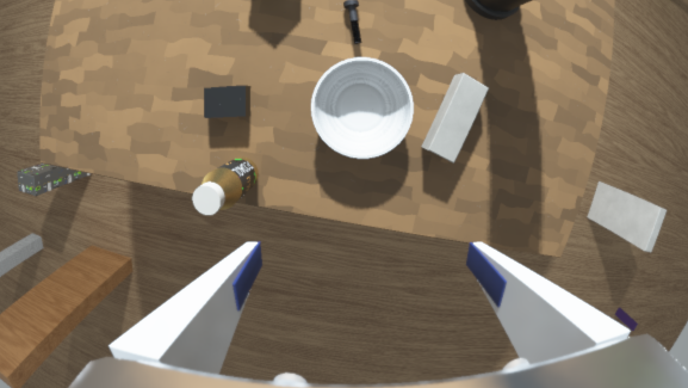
- Looking at the image, does the bottle sit to the right of the end effector? (yes/no)
- No
- How would you describe where the block located at (x=227, y=102) is, relative to the fingers, on all three gripper axes?
- 151 mm to the left, 74 mm up and 259 mm forward
- What side-to-side motion aligns the claw with the block located at (x=454, y=117)?
- 125 mm to the right
- How far is it from the fingertips to the surface at (x=487, y=141)?
- ~344 mm
- How much farther forward along the tool axis is the bolt than the fingertips?
- ~267 mm
- Is the surface at (x=160, y=165) located at the right of the gripper, in this picture? (yes/no)
- No
- How far is the bowl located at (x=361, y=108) from where the fingertips are?
- ~287 mm
